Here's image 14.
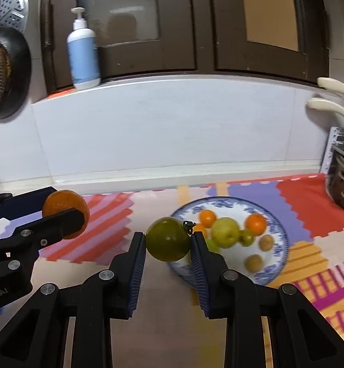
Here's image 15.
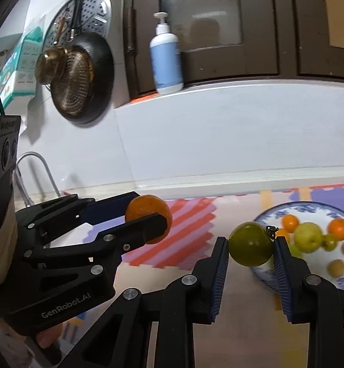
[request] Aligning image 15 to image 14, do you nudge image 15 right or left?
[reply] Left
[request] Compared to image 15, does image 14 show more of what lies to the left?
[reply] No
